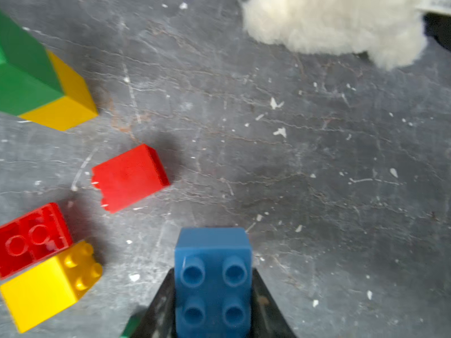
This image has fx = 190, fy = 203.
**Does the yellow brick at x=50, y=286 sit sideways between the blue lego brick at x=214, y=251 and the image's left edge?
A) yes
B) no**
A

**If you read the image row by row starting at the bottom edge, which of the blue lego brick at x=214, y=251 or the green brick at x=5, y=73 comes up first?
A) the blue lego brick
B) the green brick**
A

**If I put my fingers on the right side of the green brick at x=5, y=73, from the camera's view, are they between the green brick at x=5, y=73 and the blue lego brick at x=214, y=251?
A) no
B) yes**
B

